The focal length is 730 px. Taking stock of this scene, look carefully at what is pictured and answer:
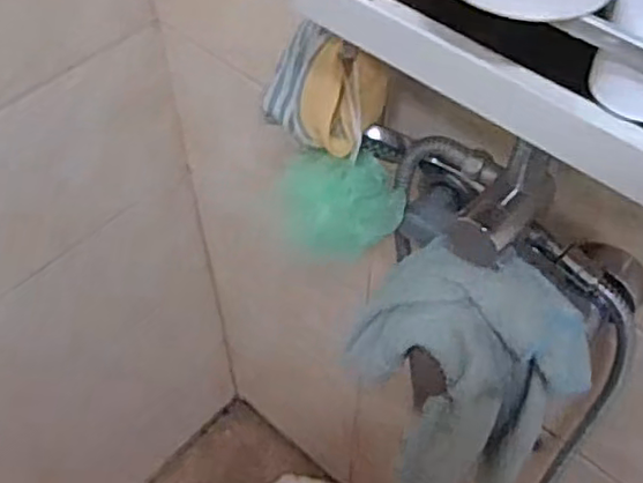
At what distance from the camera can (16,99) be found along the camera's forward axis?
0.712 meters

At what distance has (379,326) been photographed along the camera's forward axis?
0.560 m

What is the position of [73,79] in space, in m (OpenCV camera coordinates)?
(-0.249, -0.163, 0.748)

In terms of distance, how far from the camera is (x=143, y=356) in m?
1.138

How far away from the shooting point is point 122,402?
46.38 inches

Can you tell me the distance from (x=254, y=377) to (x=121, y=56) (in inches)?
32.26

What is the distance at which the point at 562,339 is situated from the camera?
19.13 inches

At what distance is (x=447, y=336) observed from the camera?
0.490 meters

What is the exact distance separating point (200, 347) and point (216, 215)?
0.947 ft

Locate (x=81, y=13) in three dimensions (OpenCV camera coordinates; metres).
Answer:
(-0.228, -0.217, 0.706)

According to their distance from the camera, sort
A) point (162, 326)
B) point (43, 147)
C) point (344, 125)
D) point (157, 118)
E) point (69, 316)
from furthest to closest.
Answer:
point (162, 326)
point (69, 316)
point (157, 118)
point (43, 147)
point (344, 125)

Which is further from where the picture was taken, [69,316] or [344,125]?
[69,316]

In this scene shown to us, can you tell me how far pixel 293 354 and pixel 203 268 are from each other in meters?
0.183

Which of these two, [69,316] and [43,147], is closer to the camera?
[43,147]

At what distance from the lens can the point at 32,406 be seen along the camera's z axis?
1.040 meters

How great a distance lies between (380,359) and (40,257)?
0.487 m

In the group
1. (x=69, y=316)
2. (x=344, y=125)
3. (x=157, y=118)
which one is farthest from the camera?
(x=69, y=316)

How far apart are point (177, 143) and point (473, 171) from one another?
0.498 meters

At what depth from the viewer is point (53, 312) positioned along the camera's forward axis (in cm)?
95.3

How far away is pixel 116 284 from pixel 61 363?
13.9cm

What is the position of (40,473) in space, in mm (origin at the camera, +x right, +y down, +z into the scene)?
(-427, 353, 1149)

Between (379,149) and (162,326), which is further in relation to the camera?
(162,326)

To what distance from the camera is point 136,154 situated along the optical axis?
2.855 ft
